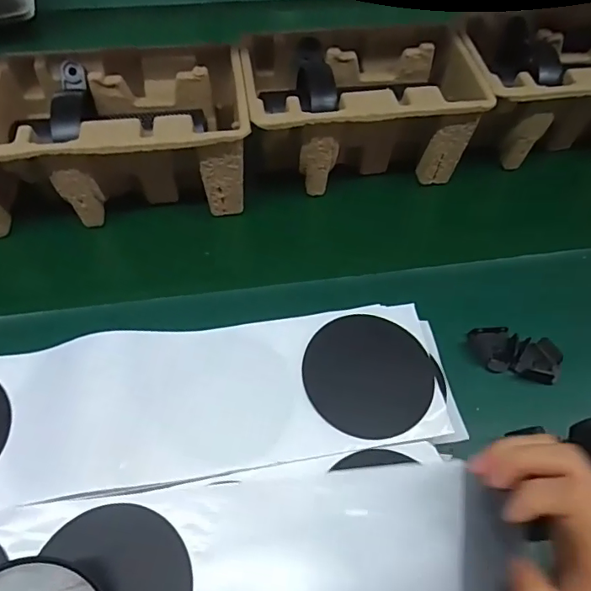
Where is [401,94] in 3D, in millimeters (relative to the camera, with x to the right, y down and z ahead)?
(100, -191, 464)

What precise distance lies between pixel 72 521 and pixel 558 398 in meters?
0.371

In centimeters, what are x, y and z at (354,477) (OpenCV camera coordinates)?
(3.7, 11.5, 30.7)

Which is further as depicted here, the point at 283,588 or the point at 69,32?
the point at 69,32

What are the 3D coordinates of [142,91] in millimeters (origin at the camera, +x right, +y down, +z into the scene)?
(-154, -206, 493)

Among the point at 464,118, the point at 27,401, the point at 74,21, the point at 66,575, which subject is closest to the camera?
the point at 66,575

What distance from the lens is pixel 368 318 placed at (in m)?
0.385

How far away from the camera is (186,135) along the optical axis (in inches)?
16.12

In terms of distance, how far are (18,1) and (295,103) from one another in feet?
1.620

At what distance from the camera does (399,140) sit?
0.517 m

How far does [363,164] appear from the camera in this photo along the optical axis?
0.534m

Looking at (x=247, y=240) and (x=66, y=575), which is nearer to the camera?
(x=66, y=575)

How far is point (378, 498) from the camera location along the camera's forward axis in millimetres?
293

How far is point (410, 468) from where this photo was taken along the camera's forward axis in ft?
1.042

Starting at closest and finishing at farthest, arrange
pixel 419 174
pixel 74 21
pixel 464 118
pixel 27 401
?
pixel 27 401 < pixel 464 118 < pixel 419 174 < pixel 74 21

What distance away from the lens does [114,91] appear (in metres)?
0.459

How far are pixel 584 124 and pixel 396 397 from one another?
0.420m

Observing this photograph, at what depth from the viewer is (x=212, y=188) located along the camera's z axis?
0.468 meters

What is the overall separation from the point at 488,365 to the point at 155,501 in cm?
27.9

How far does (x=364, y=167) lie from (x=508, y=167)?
165mm

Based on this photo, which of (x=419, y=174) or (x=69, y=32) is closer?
(x=419, y=174)

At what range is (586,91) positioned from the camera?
0.465 metres

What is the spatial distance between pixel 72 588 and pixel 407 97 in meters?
0.449
